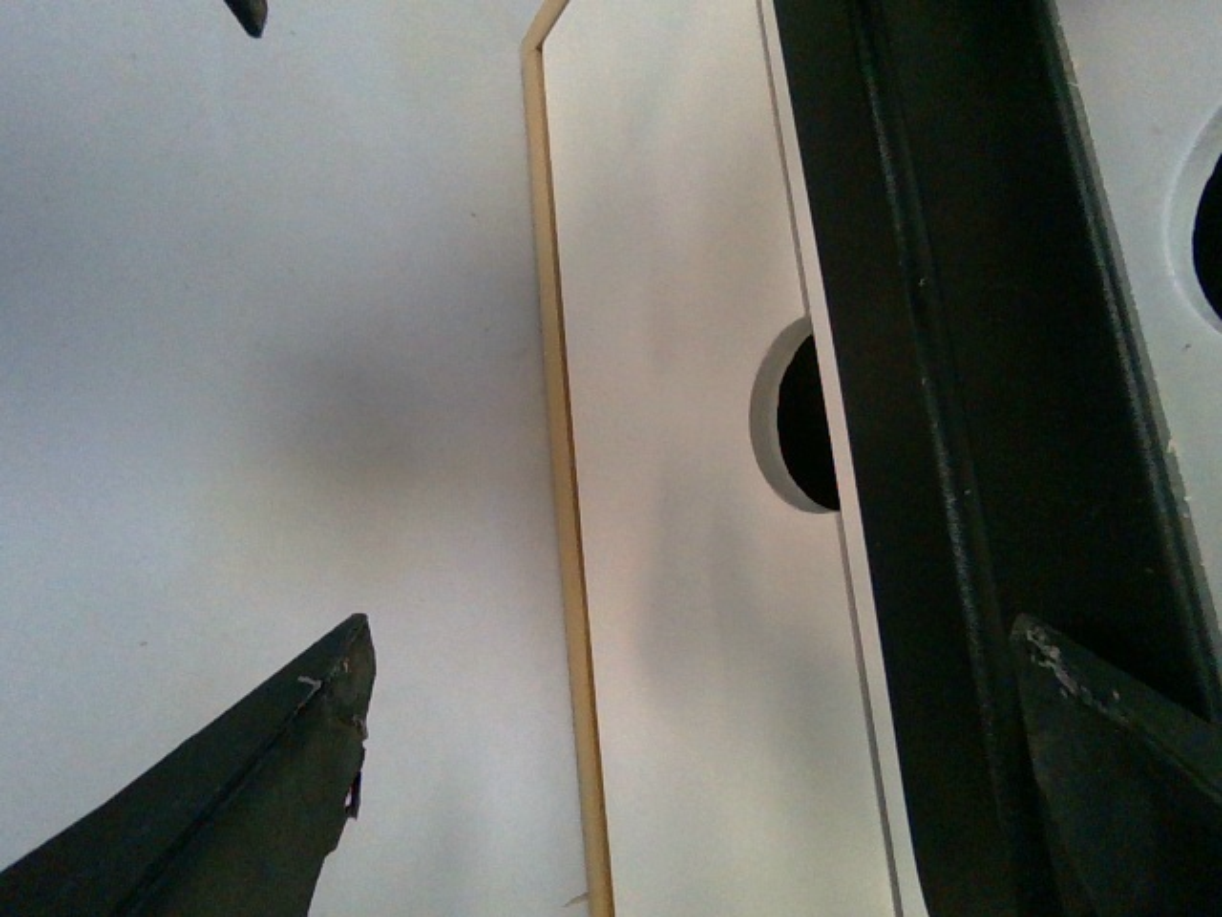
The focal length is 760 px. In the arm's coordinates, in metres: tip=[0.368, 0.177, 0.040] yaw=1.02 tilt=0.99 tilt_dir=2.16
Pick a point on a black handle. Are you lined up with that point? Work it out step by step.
Black handle: at (955, 478)
Spot straight below the gripper: (376, 685)
Gap right in the image ≈ 0.017 m
Gap up in the image ≈ 0.016 m
Image right, in the arm's axes = (cos(yaw), sin(yaw)) = (cos(1.02), sin(1.02)) = (0.523, 0.852)
Image up, in the arm's axes = (-sin(yaw), cos(yaw)) = (-0.852, 0.523)
Move = gap right · image right + gap up · image up = 0.017 · (0.523, 0.852) + 0.016 · (-0.852, 0.523) = (-0.005, 0.023) m
Target = tip + move = (0.368, 0.177) + (-0.005, 0.023) = (0.363, 0.200) m
Length of the move = √((-0.005)² + 0.023²) = 0.024 m
Lined up (within 0.02 m)? 0.024 ≥ 0.02, so no
